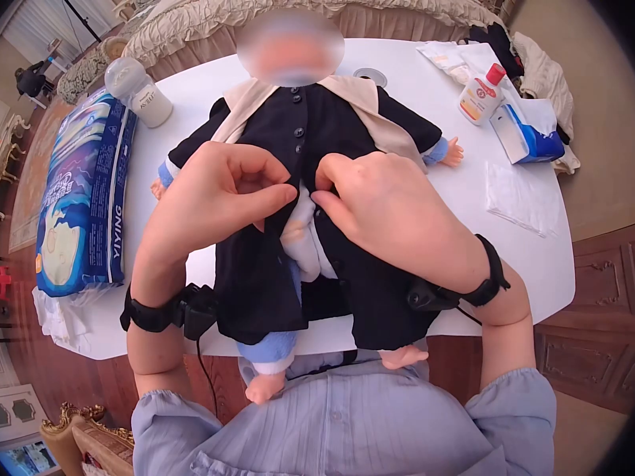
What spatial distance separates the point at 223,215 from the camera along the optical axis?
0.146 metres

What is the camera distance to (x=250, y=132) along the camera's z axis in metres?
0.237

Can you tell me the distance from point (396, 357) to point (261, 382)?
6.26 inches

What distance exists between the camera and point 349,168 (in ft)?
0.505

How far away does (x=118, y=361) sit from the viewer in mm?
271

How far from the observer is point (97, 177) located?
24.2cm

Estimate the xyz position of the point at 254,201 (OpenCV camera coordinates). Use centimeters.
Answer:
(-4.3, -2.5, 16.1)

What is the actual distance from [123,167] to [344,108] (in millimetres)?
367

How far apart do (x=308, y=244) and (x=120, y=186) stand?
338mm

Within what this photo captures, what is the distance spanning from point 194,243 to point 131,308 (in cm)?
9.8

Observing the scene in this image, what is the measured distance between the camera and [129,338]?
192 millimetres

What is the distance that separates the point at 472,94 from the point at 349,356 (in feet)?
1.558

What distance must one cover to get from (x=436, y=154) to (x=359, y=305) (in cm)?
22.2

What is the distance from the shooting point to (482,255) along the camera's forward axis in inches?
6.59

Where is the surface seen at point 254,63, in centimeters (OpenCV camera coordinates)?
(-7.6, -22.4, 24.4)

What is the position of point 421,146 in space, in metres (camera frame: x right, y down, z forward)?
(0.135, -0.117, 0.276)

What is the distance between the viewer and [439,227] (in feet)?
0.482

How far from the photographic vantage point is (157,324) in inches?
6.66
